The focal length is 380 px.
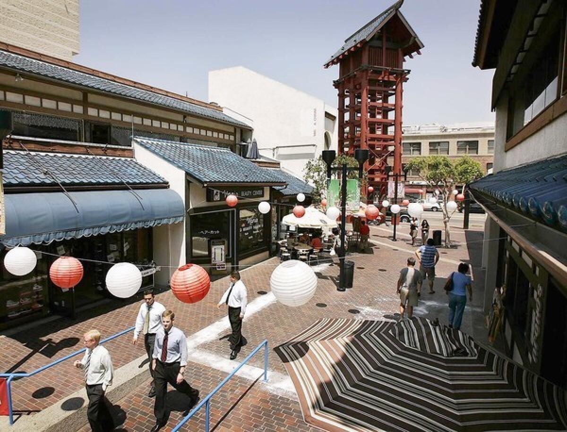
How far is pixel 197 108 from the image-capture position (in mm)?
20391

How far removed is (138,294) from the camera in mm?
13242

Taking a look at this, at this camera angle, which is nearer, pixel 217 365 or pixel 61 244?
pixel 217 365

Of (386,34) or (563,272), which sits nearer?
(563,272)

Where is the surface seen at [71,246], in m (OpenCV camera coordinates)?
(-6.51, 0.93, 11.71)

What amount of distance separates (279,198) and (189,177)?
8.10 meters

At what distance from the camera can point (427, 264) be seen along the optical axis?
549 inches

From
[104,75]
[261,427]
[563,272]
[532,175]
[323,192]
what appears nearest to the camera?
[563,272]

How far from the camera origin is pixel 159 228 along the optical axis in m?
14.4

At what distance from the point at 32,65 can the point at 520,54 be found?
1397cm

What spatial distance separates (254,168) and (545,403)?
53.6 ft

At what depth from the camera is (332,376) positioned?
4.93 meters

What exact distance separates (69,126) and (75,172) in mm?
2880

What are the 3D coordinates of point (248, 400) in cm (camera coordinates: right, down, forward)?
(-64, 341, 704)

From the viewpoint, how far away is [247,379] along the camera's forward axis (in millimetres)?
7766

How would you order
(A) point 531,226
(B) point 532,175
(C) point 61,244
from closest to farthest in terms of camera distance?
(A) point 531,226 < (B) point 532,175 < (C) point 61,244

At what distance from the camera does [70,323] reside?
10.6 meters

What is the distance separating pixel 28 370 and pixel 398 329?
7.49 m

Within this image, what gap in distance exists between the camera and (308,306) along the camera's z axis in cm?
1249

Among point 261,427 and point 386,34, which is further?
point 386,34

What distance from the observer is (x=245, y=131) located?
23.9 m

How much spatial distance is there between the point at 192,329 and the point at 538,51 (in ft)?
33.6

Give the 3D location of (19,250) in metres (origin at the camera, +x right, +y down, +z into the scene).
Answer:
(-5.23, 0.68, 7.57)
